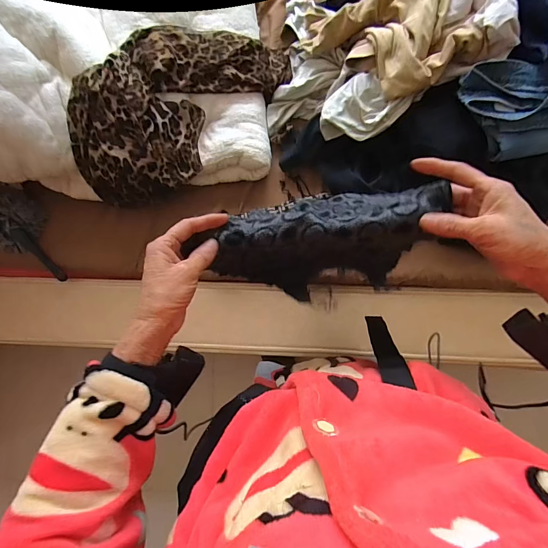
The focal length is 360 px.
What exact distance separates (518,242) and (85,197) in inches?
38.54

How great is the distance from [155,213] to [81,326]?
39.8 cm

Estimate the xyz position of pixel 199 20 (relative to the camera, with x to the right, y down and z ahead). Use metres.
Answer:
(-0.183, -0.620, 0.877)

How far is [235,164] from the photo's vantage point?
34.92 inches

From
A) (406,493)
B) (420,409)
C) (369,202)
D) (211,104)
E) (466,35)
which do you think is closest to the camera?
(406,493)

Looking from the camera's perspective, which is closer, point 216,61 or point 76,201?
point 216,61

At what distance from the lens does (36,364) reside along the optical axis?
174.7 cm

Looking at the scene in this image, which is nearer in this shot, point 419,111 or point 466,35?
point 466,35

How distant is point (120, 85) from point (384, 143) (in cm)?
60.2

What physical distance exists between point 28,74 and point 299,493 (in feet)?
3.140

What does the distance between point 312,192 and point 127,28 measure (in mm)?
581

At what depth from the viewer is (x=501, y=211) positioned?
0.316m

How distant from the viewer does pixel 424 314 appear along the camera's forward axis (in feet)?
3.010

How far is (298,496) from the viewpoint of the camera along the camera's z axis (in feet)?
0.746

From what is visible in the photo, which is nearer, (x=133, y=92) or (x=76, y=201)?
(x=133, y=92)

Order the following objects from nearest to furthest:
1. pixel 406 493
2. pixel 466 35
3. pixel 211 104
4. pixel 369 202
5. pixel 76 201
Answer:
pixel 406 493, pixel 369 202, pixel 466 35, pixel 211 104, pixel 76 201

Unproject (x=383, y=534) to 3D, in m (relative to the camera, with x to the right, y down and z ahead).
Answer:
(0.052, 0.123, 0.170)

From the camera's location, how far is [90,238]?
1.013 m

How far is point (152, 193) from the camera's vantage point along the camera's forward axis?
88.0 centimetres

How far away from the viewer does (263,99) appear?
905 mm

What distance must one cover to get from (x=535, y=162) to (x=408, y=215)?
591 millimetres

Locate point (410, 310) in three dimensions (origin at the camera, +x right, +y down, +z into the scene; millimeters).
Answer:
(353, 95, 927)

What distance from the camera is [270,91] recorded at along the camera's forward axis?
0.903 meters
